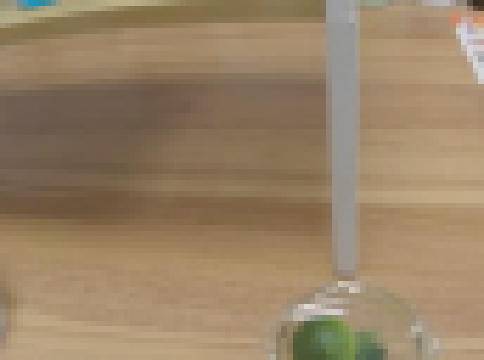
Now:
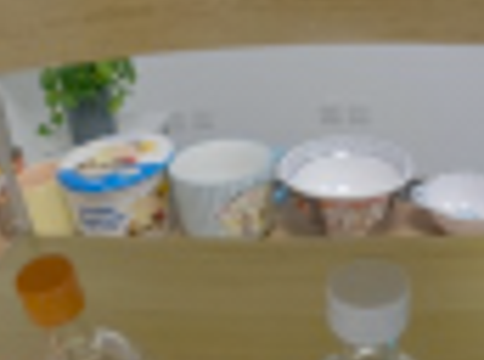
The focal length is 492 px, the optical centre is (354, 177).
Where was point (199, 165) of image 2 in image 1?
out of view
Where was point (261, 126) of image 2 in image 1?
out of view
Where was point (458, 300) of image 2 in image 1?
out of view
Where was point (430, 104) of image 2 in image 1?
out of view
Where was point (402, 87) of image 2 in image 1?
out of view
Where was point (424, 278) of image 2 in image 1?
out of view
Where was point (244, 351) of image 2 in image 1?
out of view
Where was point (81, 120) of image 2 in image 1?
out of view
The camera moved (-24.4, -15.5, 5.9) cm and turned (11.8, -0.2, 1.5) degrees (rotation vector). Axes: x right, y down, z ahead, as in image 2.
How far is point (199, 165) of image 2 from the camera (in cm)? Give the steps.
Match in image 1: out of view, so can't triangulate
Depth by eye ≈ 53.9 cm
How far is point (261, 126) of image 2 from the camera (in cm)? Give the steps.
Match in image 1: out of view, so can't triangulate
Depth by eye ≈ 202.0 cm
